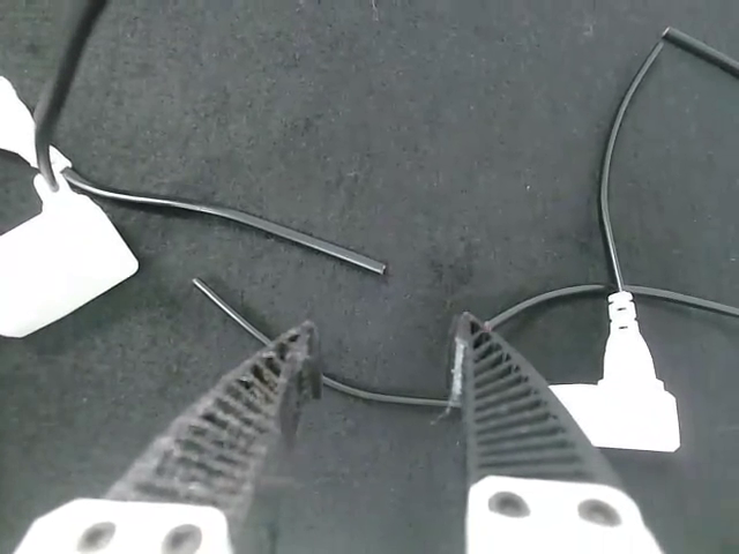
Q1. Which is nearer to us in this shot, the surface at (380, 43) or the surface at (179, 386)?
(A) the surface at (380, 43)
(B) the surface at (179, 386)
A1. (B)

Q2. Which is nearer to us in this shot, the surface at (447, 515) or the surface at (549, 115)?
(A) the surface at (549, 115)
(B) the surface at (447, 515)
A2. (B)

Q3. What's the as-the-crow-flies distance from the surface at (549, 115) to the surface at (447, 515)?
(A) 34.5 cm
(B) 16.6 cm
A3. (B)

Q4. Estimate depth: the surface at (325, 330).
(A) 19.7 cm
(B) 9.9 cm
A4. (A)

Q5. Tell me the distance between the surface at (325, 330) and the surface at (295, 180).
(A) 4.0 cm
(B) 6.0 cm
(C) 2.7 cm
(D) 1.8 cm
A5. (B)

Q6. How far is the surface at (295, 180) from me, looking through this camera?
(A) 20.7 cm
(B) 9.9 cm
(C) 4.8 cm
A6. (A)

